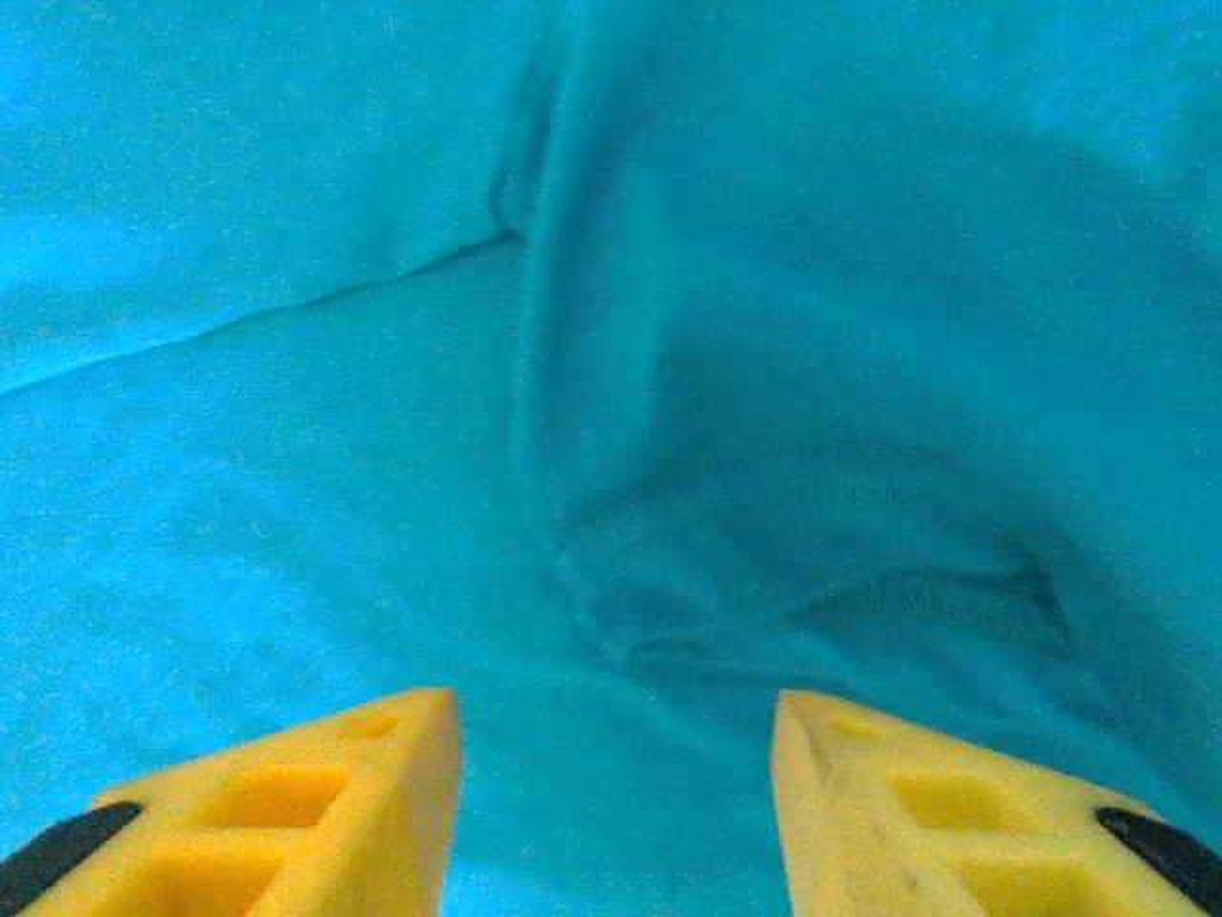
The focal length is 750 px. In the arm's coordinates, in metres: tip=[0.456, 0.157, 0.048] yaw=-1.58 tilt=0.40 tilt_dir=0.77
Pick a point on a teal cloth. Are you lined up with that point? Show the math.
Teal cloth: at (621, 371)
Spot straight below the gripper: (661, 647)
Gap right in the image ≈ -0.006 m
Gap up in the image ≈ 0.043 m
Image right, in the arm's axes = (cos(yaw), sin(yaw)) = (cos(-1.58), sin(-1.58)) = (-0.009, -1.000)
Image up, in the arm's axes = (-sin(yaw), cos(yaw)) = (1.000, -0.009)
Move = gap right × image right + gap up × image up = -0.006 × (-0.009, -1.000) + 0.043 × (1.000, -0.009) = (0.043, 0.006) m
Goal = tip + move = (0.456, 0.157) + (0.043, 0.006) = (0.499, 0.163) m
Length of the move = √(0.043² + 0.006²) = 0.043 m
Lined up (within 0.02 m)? 0.043 ≥ 0.02, so no
